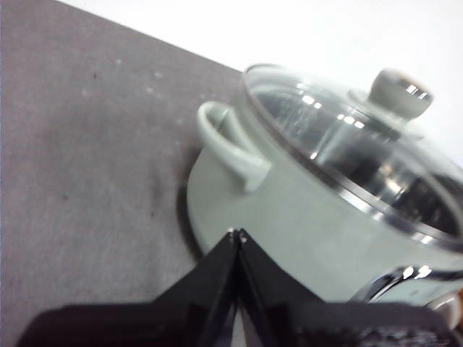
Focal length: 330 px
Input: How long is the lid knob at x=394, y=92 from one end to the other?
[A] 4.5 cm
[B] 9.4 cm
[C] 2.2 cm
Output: A
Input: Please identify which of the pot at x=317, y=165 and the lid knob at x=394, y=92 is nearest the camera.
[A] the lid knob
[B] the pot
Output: B
